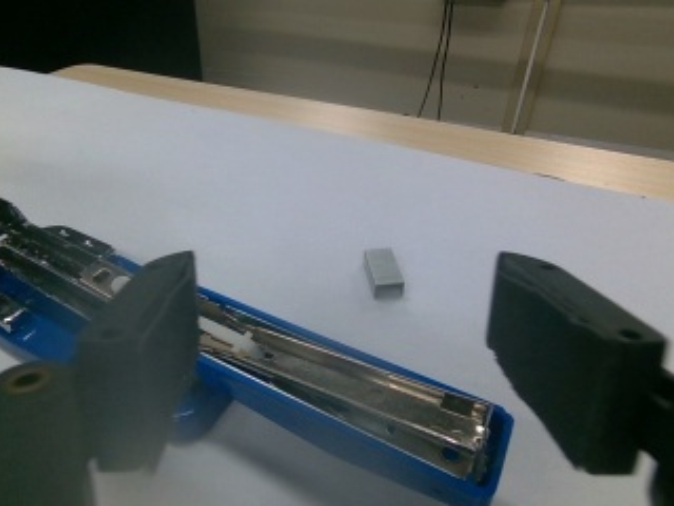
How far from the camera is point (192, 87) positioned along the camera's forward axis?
0.466 metres

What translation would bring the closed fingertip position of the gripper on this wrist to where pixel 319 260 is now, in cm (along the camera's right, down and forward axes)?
(-0.9, -0.3, 10.1)

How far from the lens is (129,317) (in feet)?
0.237

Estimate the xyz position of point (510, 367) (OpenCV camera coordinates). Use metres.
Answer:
(0.032, 0.022, 0.088)

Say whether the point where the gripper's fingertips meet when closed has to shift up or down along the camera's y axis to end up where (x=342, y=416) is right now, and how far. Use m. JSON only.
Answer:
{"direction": "down", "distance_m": 0.034}

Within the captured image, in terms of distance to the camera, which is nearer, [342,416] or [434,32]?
[342,416]

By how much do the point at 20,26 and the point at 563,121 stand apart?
4.256 ft

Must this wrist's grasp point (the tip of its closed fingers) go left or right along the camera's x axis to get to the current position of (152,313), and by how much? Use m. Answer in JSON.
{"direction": "left", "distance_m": 0.031}

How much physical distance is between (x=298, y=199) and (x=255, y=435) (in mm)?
141

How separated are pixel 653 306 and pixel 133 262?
0.715 ft

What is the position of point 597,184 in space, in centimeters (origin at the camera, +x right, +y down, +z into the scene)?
(16.9, -4.5, 31.2)

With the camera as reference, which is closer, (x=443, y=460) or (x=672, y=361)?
(x=443, y=460)

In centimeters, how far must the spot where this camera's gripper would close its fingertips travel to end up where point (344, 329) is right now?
7.2

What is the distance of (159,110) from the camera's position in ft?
1.178

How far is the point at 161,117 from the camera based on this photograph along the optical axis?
34.9cm

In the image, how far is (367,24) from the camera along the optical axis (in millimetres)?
1313

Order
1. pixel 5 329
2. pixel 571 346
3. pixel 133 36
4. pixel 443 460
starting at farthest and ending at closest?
pixel 133 36, pixel 5 329, pixel 443 460, pixel 571 346

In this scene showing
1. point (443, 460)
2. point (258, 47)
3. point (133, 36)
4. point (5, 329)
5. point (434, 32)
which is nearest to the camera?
point (443, 460)

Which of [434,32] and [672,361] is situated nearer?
[672,361]

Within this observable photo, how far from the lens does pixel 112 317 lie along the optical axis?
7.3cm

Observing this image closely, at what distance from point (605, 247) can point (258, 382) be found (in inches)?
7.13

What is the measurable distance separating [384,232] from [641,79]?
49.86 inches

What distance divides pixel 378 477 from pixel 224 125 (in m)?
0.275

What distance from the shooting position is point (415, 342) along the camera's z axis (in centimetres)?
17.7

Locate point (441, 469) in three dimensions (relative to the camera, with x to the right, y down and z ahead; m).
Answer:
(0.023, 0.048, 0.103)

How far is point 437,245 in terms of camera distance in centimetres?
22.4

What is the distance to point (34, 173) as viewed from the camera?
280 mm
